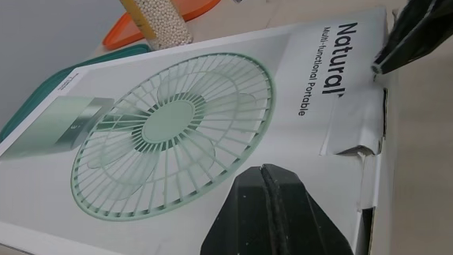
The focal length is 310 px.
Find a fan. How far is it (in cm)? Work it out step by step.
Location: (177, 135)
Endpoints: (75, 200), (269, 76)
Apparent size = sqrt((269 - 75)^2 + (200 - 76)^2) = 230 px
Actual size ≈ 10.8 cm
Depth = focal length * actual size / apparent size = 310 * 10.8 / 230 = 14.6 cm
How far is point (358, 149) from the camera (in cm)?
10.6
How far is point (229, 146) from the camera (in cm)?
12.9
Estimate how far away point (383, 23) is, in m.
0.146
